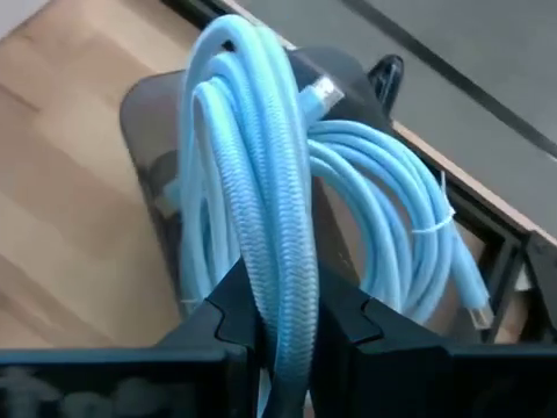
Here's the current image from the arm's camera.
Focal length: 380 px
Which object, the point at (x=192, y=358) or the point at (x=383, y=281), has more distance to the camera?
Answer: The point at (x=383, y=281) is the farther one.
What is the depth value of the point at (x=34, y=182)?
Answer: About 0.234 m from the camera.
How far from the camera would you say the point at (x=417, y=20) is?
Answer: I'd say 1.723 m.
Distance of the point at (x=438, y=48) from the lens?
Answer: Depth: 1.728 m.
